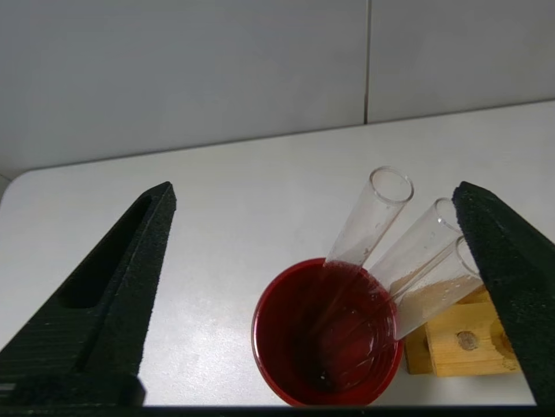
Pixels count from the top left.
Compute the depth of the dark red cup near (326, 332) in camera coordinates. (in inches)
around 10 in

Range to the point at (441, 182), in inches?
around 13 in

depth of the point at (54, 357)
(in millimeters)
around 65 mm

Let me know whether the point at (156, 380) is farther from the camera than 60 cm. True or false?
false

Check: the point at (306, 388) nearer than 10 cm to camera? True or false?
false

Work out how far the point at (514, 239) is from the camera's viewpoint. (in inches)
around 3 in

